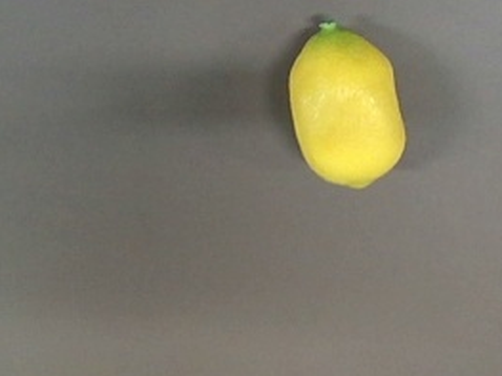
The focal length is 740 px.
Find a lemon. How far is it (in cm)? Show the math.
Position in the image: (342, 81)
Endpoints: (328, 21), (361, 186)
Size in the image = √((361 - 328)² + (186 - 21)²) = 168 px
Physical size ≈ 9.3 cm
Distance from the camera = focal length · physical size / size in the image = 740 · 9.3 / 168 = 41.0 cm
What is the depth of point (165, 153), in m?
0.46
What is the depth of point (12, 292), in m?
0.51
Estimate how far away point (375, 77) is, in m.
0.39
